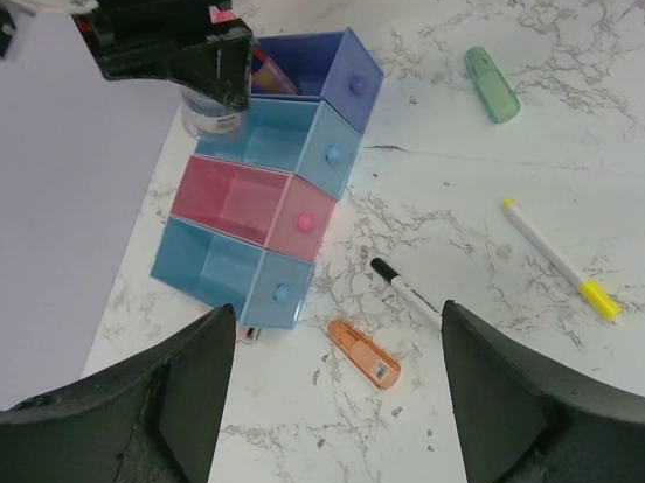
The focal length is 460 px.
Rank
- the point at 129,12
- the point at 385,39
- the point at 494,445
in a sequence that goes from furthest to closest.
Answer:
the point at 385,39
the point at 129,12
the point at 494,445

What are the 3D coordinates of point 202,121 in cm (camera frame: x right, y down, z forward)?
(-10.1, -10.2, 39.7)

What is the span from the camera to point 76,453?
6.1cm

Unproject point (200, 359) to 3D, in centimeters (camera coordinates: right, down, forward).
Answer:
(-3.0, 2.9, 11.2)

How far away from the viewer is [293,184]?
434mm

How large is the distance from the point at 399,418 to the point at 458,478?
0.220ft

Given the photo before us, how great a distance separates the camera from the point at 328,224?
0.49 meters

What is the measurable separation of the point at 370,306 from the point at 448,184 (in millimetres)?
135

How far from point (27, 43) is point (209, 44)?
37.9 centimetres

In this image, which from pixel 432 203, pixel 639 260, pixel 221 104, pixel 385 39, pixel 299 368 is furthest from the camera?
pixel 385 39

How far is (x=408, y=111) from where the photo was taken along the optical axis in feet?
1.53

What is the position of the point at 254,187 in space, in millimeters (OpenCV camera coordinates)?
(-82, -65, 561)

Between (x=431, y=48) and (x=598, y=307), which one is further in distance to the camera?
(x=431, y=48)

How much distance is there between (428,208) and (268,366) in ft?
0.77

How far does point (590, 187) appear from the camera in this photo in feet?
1.15

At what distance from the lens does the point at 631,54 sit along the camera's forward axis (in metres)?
0.36

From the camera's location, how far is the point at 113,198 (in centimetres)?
66.5

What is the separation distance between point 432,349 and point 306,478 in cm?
17.6

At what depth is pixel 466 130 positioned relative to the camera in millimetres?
425

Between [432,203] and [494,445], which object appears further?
[432,203]

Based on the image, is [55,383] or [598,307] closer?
[598,307]

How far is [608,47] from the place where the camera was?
37.1cm

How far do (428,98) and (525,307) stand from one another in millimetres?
228
